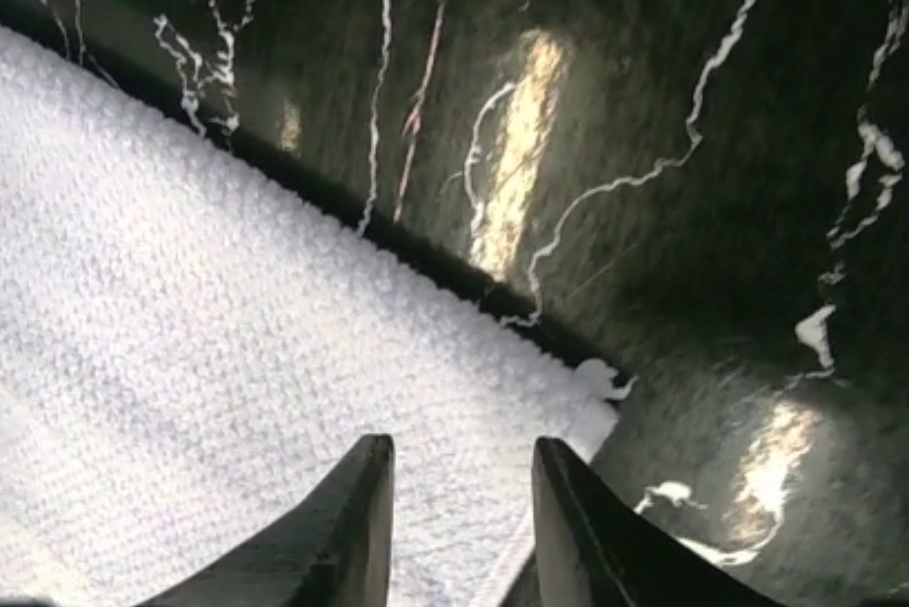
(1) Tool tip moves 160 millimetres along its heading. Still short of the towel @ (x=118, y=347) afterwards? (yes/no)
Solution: no
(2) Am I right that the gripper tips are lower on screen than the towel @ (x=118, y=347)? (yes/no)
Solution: yes
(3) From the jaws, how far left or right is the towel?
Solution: left: 97 millimetres
